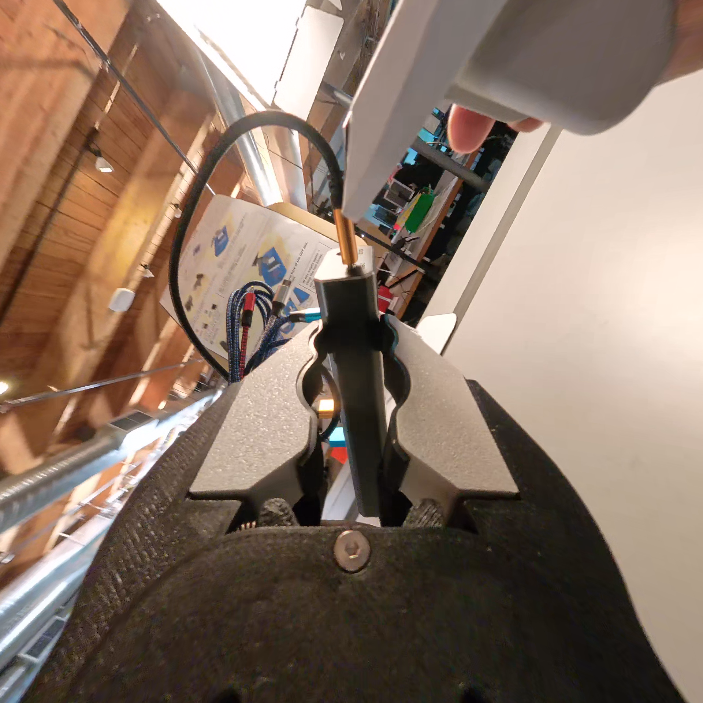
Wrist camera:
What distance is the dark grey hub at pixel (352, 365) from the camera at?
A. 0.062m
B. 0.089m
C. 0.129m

C.

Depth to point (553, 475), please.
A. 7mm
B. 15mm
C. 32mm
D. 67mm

D.

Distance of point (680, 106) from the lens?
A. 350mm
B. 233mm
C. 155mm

B.

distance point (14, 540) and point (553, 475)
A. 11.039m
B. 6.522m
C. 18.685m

B.

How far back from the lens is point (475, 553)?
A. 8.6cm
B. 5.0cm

B.

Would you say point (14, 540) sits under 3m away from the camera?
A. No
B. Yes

A.

